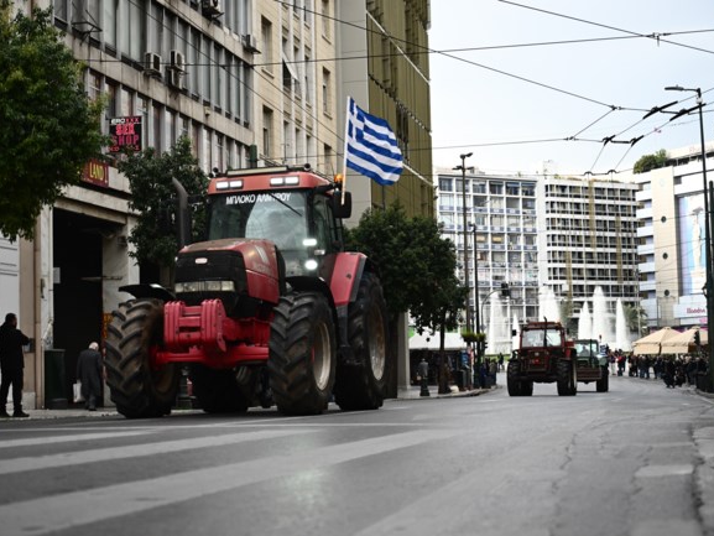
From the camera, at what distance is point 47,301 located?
28.9 metres

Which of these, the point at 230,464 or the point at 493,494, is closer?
the point at 493,494

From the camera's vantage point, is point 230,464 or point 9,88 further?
point 9,88

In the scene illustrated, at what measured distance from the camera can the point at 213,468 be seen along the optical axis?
784cm

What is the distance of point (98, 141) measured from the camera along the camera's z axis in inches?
818

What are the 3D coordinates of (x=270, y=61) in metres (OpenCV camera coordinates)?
(-3.28, -7.84, 48.77)

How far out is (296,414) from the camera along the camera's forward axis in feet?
52.7

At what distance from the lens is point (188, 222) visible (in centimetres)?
1711

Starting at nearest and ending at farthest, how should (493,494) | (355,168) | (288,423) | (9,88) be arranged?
(493,494) → (288,423) → (9,88) → (355,168)

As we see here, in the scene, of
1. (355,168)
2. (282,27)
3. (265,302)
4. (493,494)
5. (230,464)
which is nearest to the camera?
(493,494)

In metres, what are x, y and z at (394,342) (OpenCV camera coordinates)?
(1.39, 2.78, 48.18)

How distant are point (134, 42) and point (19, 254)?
9.27 m

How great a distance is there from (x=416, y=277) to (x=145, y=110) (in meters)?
13.3

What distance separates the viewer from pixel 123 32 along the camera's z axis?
112ft

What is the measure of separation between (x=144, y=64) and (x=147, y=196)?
22.6 ft

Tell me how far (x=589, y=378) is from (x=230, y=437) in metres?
42.9

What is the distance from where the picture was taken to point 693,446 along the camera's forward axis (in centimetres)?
1042

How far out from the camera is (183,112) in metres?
38.2

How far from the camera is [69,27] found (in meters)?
30.8

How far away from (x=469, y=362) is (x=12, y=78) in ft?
174

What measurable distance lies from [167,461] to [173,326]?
7.34m

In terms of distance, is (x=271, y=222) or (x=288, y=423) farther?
(x=271, y=222)

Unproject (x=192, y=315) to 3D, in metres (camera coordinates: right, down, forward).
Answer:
(-2.00, 0.57, 15.58)
